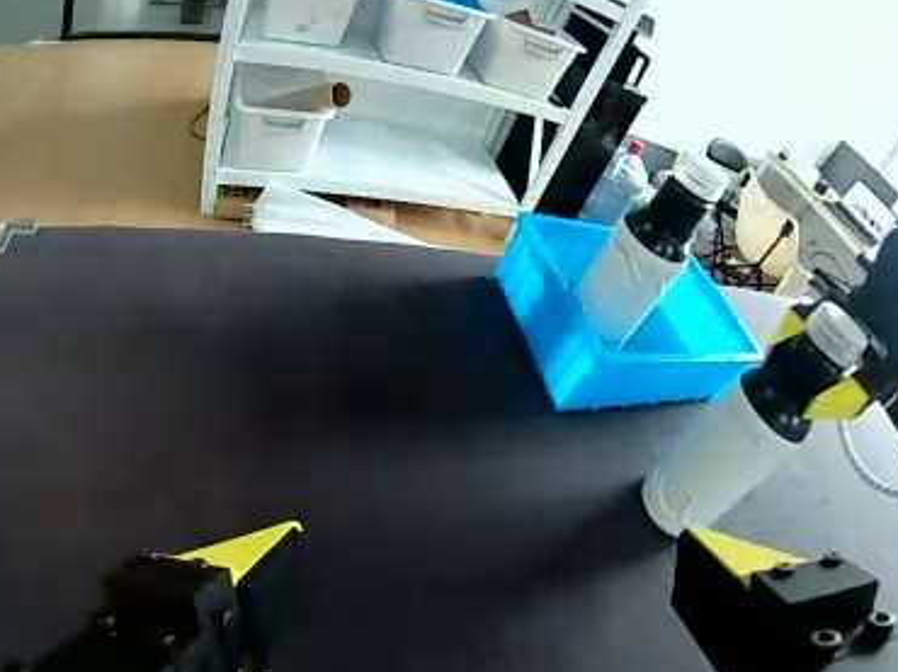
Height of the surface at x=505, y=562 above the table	0 cm
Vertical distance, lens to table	28 cm
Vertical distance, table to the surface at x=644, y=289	10 cm
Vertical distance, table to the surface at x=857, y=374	18 cm
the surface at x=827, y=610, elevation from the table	23 cm
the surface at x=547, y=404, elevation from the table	0 cm
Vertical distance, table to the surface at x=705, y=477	6 cm
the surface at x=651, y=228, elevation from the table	14 cm
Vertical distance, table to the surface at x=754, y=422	12 cm
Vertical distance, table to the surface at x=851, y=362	19 cm
